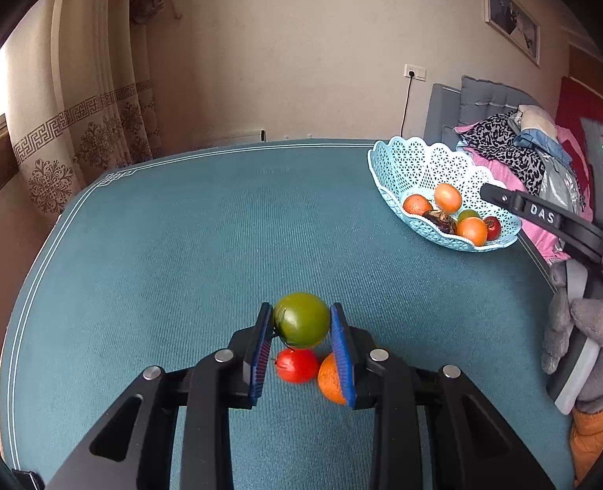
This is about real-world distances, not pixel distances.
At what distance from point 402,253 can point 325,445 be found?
19.7 cm

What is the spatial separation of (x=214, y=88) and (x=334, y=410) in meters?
1.39

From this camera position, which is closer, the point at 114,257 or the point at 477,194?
the point at 114,257

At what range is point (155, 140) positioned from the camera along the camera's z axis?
1.04m

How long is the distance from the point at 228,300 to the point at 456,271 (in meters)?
0.24

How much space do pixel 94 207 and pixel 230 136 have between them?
111.8cm

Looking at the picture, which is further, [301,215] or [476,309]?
[301,215]

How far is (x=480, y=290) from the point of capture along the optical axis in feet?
0.67

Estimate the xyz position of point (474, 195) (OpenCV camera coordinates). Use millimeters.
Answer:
(260, -76, 288)

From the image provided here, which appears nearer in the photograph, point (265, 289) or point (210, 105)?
point (265, 289)

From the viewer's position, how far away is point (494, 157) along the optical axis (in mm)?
992

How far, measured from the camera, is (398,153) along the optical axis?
31.8cm

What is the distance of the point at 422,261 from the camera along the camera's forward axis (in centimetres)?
23.4

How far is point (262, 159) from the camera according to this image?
1.275 ft

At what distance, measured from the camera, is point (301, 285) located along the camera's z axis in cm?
21.1

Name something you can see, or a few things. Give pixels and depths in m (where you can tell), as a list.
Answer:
- round orange mandarin [330, 379]: 0.129 m
- teal cloth-covered counter [165, 248]: 0.232 m
- round glossy green tomato [301, 325]: 0.109 m
- small red tomato [296, 365]: 0.140 m
- dark wrinkled fruit [439, 221]

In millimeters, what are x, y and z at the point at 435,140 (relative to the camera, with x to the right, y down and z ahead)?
(932, -728, 1373)

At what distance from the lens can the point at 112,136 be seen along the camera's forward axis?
0.55 metres
